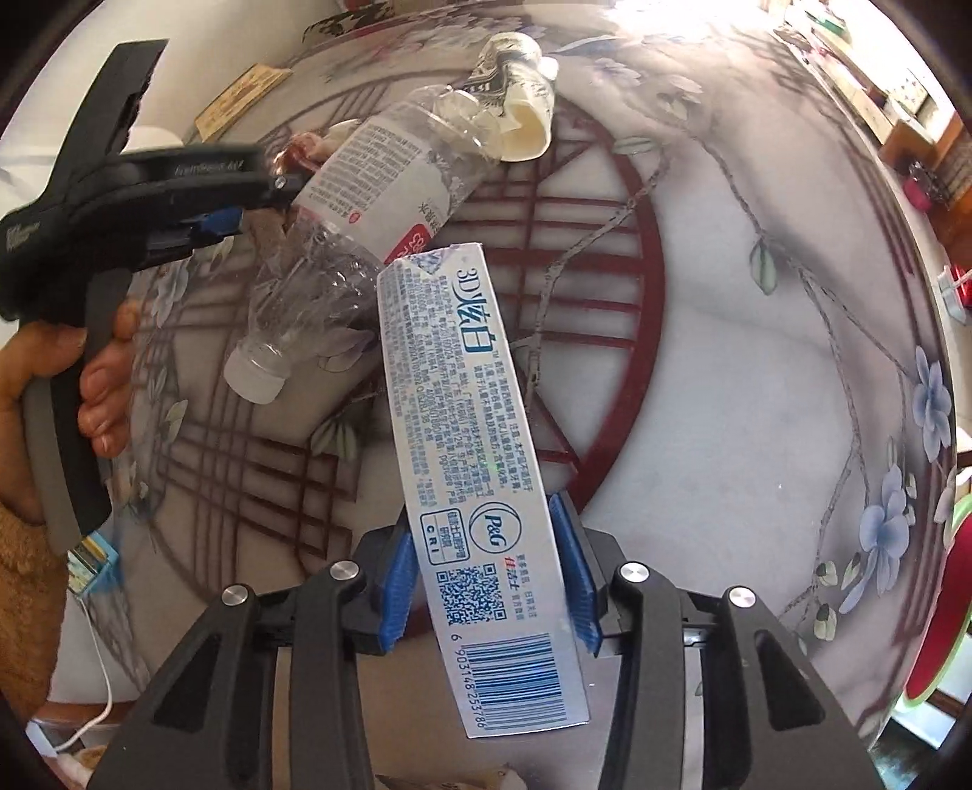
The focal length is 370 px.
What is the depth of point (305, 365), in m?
0.170
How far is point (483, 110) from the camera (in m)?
0.131
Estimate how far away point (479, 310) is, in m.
0.101
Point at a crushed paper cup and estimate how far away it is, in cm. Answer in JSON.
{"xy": [517, 92], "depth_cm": 12.9}
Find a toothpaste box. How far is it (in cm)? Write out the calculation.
Location: (468, 462)
Opposite edges: (407, 511), (541, 479)
Span in pixels = sqrt((541 - 407)**2 + (511 - 479)**2) = 138 px
Actual span ~ 3.5 cm
Distance from the camera = focal length * actual span / span in pixels = 370 * 3.5 / 138 = 9.4 cm
